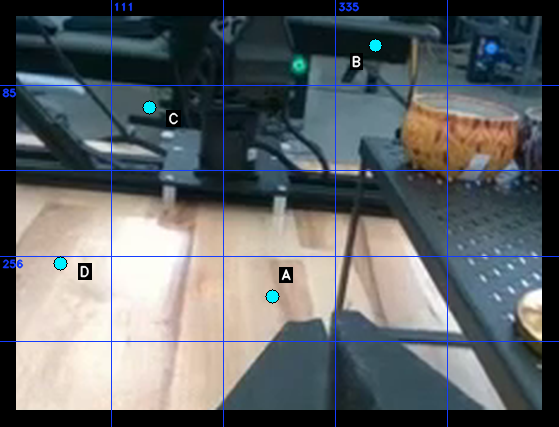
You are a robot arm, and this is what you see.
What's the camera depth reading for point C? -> I'd estimate 1.30 m.
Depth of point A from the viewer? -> 0.57 m.
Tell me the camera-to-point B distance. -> It's roughly 1.28 m from the lens.
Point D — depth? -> Roughly 0.58 m.
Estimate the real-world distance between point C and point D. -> Approximately 0.75 m.
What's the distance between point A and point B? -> It comes to 0.80 m.
